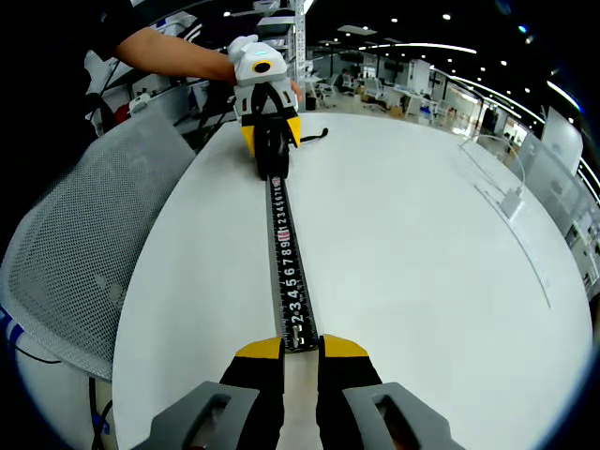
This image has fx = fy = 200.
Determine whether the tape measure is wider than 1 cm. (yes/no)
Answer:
Yes.
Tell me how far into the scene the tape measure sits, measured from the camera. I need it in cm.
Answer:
Approximately 12.2 cm.
